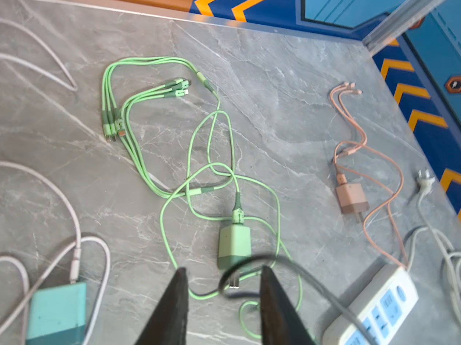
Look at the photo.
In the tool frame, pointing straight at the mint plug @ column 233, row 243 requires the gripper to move down.
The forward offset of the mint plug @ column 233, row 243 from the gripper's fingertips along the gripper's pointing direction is 0.136 metres.
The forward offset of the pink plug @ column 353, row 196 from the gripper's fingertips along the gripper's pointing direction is 0.264 metres.
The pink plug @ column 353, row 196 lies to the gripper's right.
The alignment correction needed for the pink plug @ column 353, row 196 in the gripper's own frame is 0.214 metres right and 0.173 metres down.
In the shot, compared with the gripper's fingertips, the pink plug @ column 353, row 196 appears higher.
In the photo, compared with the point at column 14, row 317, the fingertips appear higher.
